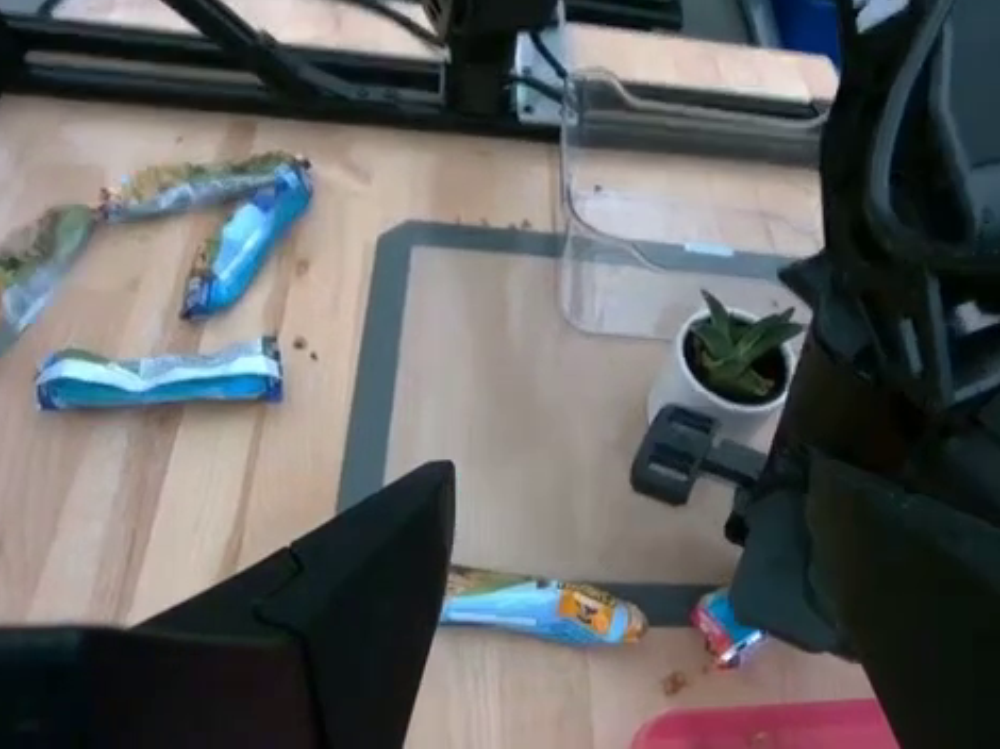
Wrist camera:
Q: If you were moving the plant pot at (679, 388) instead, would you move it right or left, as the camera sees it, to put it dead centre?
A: Left.
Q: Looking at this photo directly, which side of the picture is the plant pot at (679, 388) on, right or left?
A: Right.
